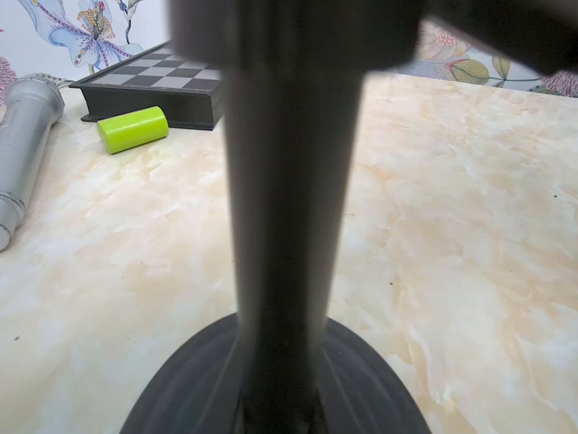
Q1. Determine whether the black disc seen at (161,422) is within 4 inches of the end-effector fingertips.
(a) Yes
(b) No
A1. (a)

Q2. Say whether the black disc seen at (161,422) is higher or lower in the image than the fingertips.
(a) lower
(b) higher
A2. (a)

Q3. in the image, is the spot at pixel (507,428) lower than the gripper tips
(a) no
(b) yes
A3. (b)

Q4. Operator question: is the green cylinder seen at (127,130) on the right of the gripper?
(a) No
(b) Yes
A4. (a)

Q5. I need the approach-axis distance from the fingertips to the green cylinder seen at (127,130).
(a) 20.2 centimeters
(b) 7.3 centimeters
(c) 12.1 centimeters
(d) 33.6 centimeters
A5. (a)

